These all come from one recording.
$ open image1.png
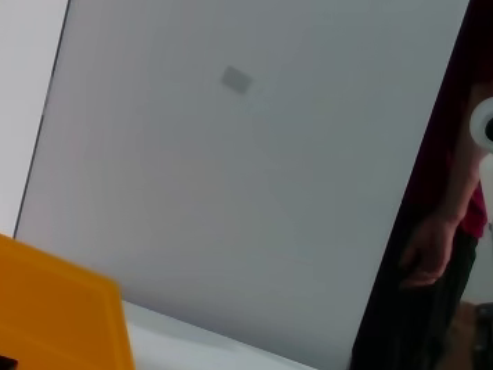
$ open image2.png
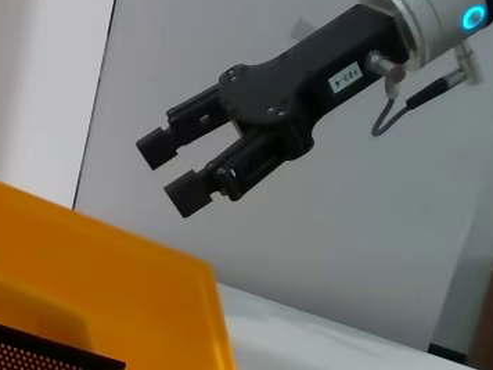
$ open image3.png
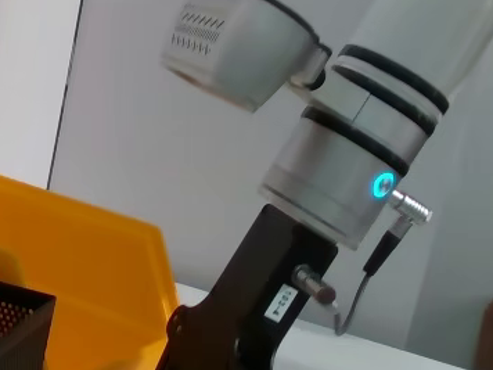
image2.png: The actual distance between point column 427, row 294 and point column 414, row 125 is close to 7 in.
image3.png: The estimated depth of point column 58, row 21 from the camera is 33 in.
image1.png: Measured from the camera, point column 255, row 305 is 36 in away.
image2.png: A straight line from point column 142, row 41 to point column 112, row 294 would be 16 in long.
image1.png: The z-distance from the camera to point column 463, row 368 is 96 in.
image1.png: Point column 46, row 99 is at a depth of 37 in.
